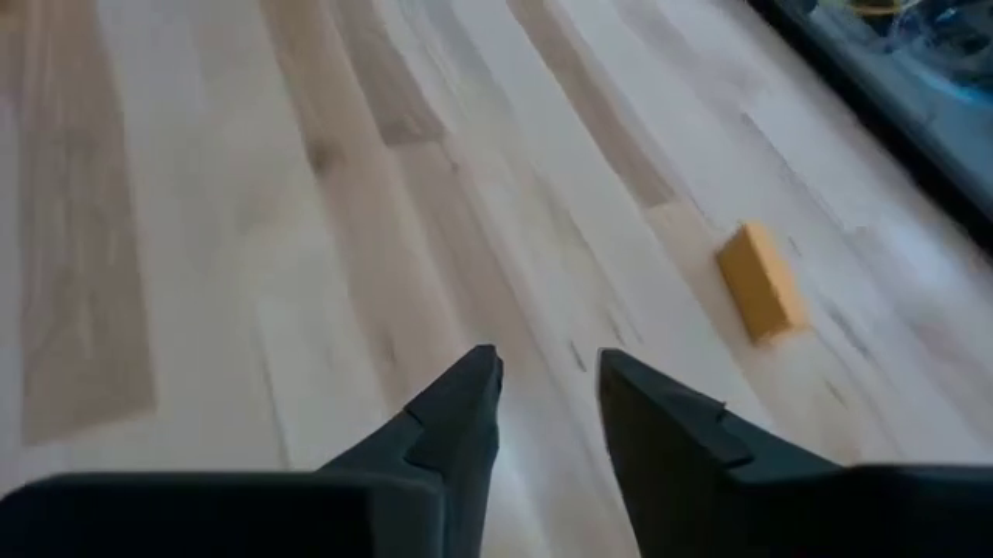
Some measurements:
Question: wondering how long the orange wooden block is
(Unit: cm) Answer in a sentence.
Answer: End to end, the orange wooden block spans about 6.0 cm.

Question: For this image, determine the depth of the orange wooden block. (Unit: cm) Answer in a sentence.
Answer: Measured from the camera, the orange wooden block is 26.8 cm away.

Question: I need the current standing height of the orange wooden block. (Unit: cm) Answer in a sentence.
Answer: The orange wooden block rises 2.8 cm from the table.

